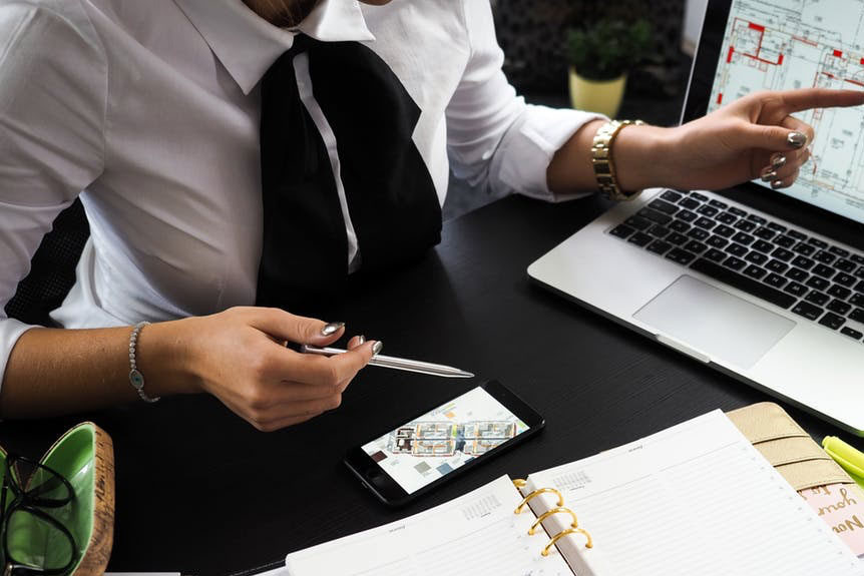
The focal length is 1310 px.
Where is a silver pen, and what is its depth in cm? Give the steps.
Location: (396, 363)
Edges: (300, 347), (472, 375)
Apparent size = √((472 − 300)² + (375 − 347)²) = 174 px
Real size ≈ 13.0 cm
Depth = focal length × real size / apparent size = 1310 × 13.0 / 174 = 97.9 cm
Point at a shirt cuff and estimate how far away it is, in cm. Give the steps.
Location: (536, 150)
Edges: (506, 191), (567, 109)
Apparent size = √((567 − 506)² + (191 − 109)²) = 102 px
Real size ≈ 9.4 cm
Depth = focal length × real size / apparent size = 1310 × 9.4 / 102 = 120.7 cm
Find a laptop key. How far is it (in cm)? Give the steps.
Location: (743, 281)
Edges: (695, 261), (794, 303)
Apparent size = √((794 − 695)² + (303 − 261)²) = 108 px
Real size ≈ 8.7 cm
Depth = focal length × real size / apparent size = 1310 × 8.7 / 108 = 105.5 cm
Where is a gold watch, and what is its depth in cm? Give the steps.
Location: (607, 159)
Edges: (609, 120), (610, 199)
Apparent size = √((610 − 609)² + (199 − 120)²) = 79 px
Real size ≈ 7.0 cm
Depth = focal length × real size / apparent size = 1310 × 7.0 / 79 = 116.1 cm
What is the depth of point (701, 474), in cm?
89.8
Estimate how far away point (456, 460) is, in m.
0.931
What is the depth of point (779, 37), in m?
1.067
